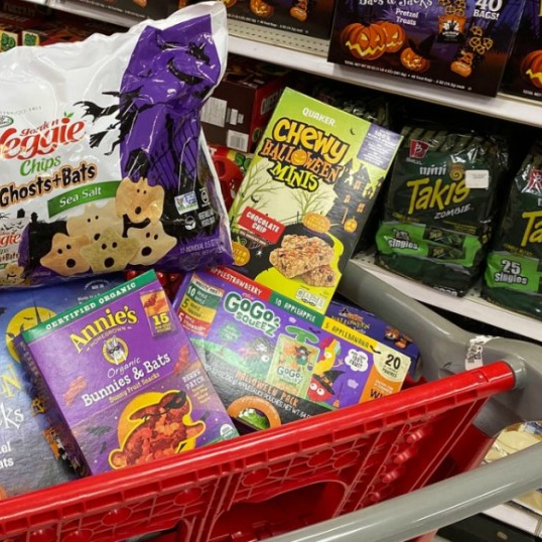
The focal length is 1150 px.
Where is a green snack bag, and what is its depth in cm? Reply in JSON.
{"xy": [441, 206], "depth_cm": 193.7}
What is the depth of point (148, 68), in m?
1.488
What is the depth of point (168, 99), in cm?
148.0
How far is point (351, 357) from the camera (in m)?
1.489
